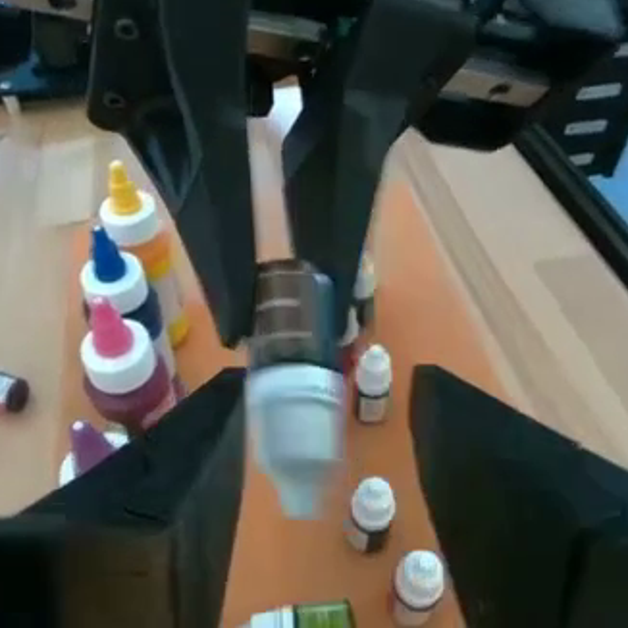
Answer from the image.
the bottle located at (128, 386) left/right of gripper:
left
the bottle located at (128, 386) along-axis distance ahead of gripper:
0.117 m
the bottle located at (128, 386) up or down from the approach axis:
down
